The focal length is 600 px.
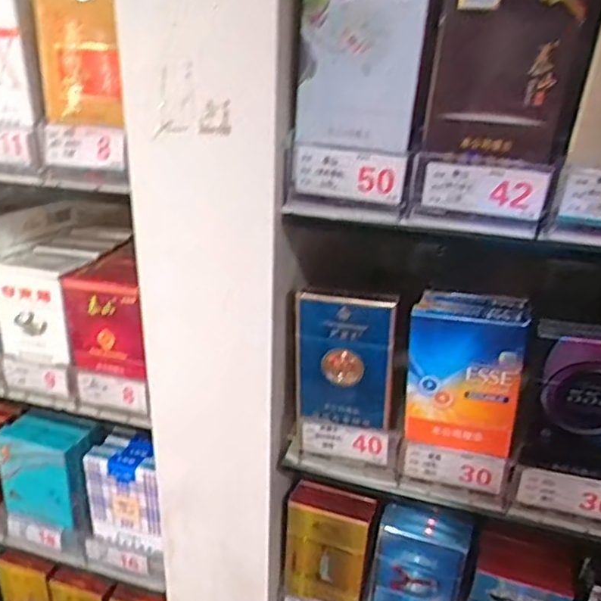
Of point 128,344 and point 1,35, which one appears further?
point 128,344

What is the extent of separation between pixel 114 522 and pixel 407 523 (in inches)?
9.06

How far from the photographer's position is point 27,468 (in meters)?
0.476

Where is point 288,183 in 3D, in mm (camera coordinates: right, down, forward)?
(-7, -59, 306)

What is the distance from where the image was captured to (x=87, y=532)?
0.481 m

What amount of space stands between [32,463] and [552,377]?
390 mm

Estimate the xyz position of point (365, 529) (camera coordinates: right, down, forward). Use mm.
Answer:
(43, 150, 395)

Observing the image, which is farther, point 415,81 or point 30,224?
point 30,224

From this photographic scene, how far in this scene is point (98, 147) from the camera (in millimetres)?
336

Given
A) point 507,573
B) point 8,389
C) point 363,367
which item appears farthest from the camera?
point 8,389

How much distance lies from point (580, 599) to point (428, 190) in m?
0.267

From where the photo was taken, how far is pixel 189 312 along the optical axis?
0.346m

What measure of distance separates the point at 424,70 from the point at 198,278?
0.508 ft

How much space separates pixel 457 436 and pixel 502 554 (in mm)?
112

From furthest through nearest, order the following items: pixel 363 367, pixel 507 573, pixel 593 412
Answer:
pixel 507 573
pixel 363 367
pixel 593 412

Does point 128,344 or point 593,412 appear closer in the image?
point 593,412

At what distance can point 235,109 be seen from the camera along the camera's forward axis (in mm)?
287

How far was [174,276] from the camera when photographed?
33.8cm

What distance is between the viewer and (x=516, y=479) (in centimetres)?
33.5

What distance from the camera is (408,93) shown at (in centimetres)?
28.1

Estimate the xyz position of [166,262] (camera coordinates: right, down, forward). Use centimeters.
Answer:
(-7.6, -2.1, 33.6)

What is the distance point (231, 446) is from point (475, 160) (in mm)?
221

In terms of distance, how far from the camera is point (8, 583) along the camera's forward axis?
1.798ft
